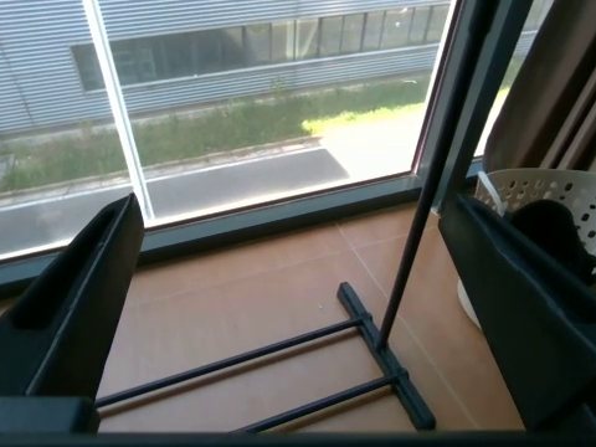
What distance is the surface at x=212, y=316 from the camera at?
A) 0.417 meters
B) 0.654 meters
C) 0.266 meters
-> B
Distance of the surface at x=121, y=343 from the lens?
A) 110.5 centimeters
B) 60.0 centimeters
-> B
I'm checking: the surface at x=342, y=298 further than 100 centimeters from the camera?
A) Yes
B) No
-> B
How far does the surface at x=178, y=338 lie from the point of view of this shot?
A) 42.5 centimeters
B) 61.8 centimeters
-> B
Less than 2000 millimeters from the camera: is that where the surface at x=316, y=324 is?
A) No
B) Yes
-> B
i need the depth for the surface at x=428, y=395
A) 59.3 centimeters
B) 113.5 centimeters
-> A
